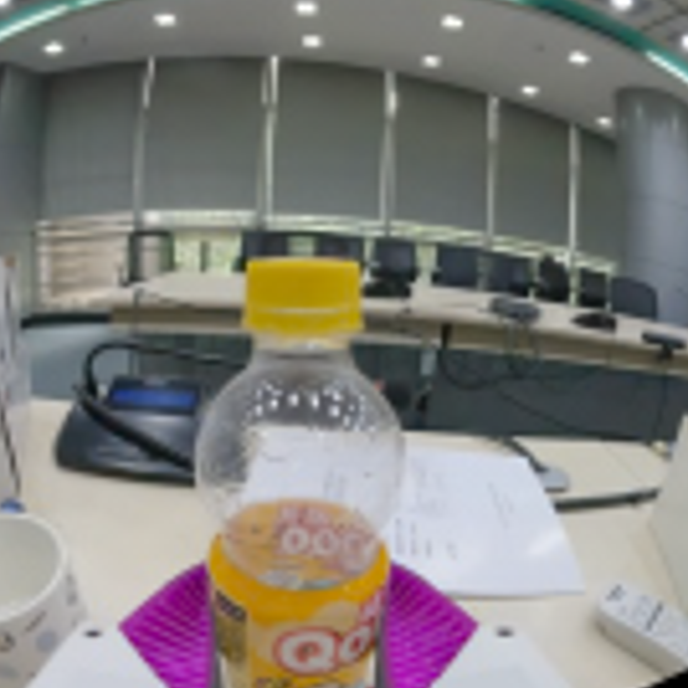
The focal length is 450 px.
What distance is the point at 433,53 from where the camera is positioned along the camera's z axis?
12.669 feet

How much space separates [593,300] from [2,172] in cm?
723.2

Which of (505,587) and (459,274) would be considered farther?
(459,274)

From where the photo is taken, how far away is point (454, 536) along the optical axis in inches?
13.35

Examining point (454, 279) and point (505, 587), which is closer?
point (505, 587)

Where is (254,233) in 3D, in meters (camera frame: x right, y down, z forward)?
(-0.905, -1.157, 4.494)

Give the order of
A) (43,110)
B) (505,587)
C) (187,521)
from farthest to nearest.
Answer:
1. (43,110)
2. (187,521)
3. (505,587)

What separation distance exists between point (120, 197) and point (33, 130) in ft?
4.628

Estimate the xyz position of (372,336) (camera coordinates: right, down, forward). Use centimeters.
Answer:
(9.9, -2.8, 155.2)

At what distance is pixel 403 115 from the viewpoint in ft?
15.720

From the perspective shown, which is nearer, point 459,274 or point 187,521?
point 187,521

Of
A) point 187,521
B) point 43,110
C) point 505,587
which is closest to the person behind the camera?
point 505,587

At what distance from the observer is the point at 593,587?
0.279 metres

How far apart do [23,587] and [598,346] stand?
181.8 centimetres

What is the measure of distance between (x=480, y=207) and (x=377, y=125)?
5.216 feet

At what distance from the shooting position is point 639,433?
1787mm

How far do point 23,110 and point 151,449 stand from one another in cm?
507.7

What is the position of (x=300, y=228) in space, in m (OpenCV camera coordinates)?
(-0.466, -1.300, 4.900)

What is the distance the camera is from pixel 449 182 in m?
5.091

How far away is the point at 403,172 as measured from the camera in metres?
4.962

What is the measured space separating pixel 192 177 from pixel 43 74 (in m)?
2.383

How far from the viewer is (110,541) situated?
0.963ft

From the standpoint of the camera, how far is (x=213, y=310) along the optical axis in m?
1.539
